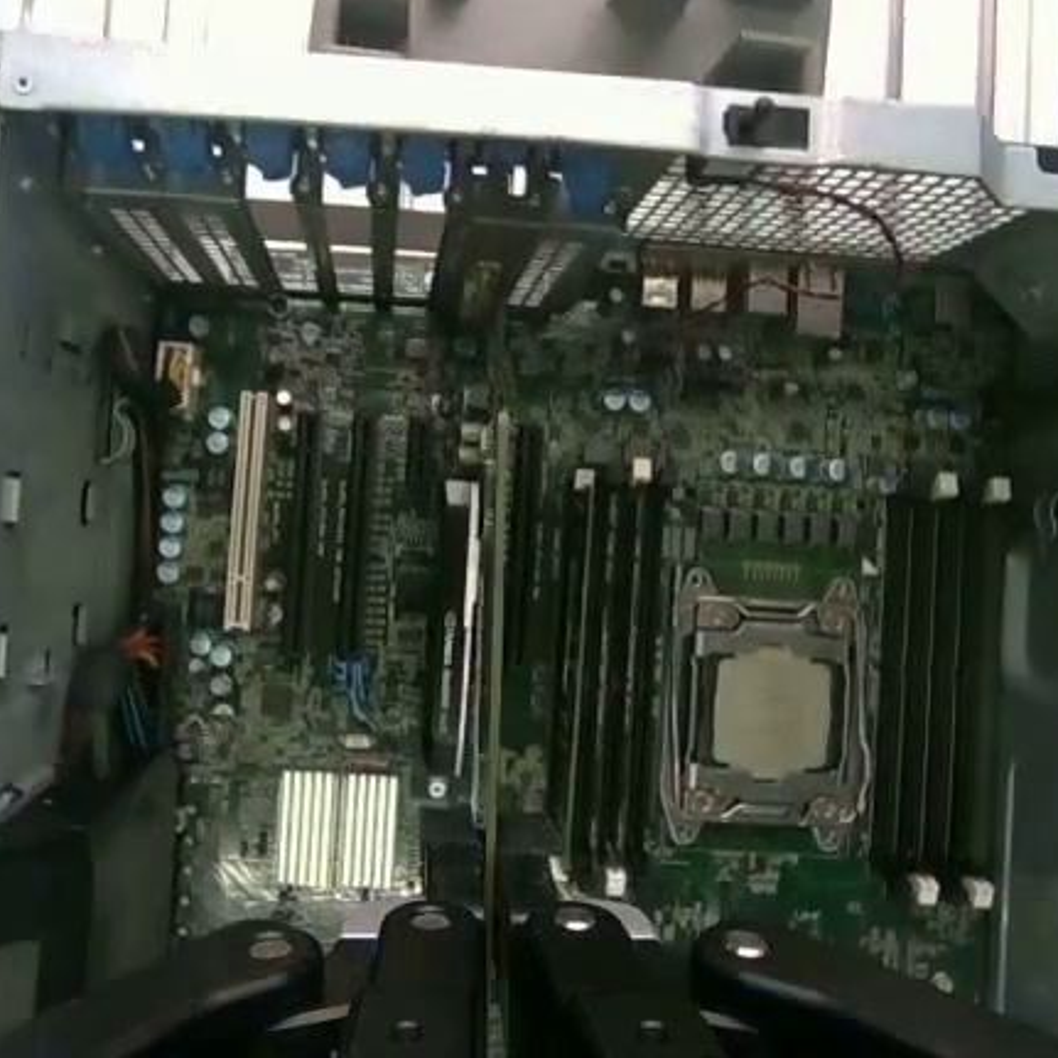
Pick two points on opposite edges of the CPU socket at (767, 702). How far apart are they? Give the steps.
Real size: about 8.2 cm
Opposite edges: (762, 822), (773, 602)
Apparent size = sqrt((773 - 762)^2 + (822 - 602)^2) = 220 px
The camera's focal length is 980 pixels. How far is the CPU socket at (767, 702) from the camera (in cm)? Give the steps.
Depth = focal length * real size / apparent size = 980 * 8.2 / 220 = 36.5 cm
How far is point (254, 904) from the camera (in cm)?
35.4
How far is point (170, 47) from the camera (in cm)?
21.4
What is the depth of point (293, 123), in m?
0.216
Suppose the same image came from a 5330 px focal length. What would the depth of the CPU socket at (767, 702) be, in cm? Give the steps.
Depth = focal length * real size / apparent size = 5330 * 8.2 / 220 = 198.7 cm
